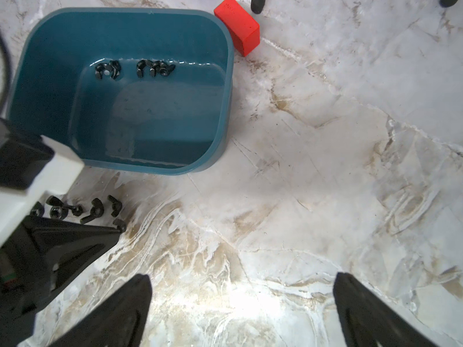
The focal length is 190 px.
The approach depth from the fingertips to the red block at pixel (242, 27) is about 22 cm.
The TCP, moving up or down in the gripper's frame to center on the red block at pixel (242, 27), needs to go 13 cm up.
